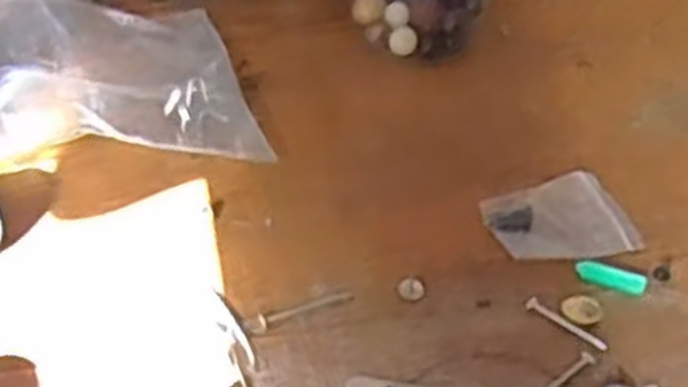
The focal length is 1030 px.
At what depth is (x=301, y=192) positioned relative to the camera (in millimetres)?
428

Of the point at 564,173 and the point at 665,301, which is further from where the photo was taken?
the point at 564,173

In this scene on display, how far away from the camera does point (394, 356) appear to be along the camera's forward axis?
37.2cm

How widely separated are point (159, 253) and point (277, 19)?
160 mm

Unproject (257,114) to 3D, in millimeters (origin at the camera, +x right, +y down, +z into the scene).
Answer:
(-38, -35, 455)

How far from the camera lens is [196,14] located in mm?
492

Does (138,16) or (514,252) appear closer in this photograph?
(514,252)

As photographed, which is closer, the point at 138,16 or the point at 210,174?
the point at 210,174

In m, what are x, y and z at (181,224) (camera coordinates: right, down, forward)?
(-0.065, 0.012, 0.406)

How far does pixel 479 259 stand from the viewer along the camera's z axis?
1.347 ft

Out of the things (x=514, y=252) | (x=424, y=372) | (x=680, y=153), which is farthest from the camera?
(x=680, y=153)

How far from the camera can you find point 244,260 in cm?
39.7

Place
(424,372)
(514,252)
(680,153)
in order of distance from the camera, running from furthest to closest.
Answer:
(680,153)
(514,252)
(424,372)

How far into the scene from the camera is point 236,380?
35.4cm

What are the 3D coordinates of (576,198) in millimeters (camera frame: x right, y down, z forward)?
(92, 3, 434)

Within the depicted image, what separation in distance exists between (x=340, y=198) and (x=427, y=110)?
0.228ft

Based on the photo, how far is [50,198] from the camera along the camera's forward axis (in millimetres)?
407

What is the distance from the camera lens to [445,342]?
1.246 feet

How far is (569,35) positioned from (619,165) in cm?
8.7

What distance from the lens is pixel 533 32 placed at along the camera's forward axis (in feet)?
1.686

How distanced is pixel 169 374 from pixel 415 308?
9.6 cm

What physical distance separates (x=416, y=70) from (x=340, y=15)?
52mm

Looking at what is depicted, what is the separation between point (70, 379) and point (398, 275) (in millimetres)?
132
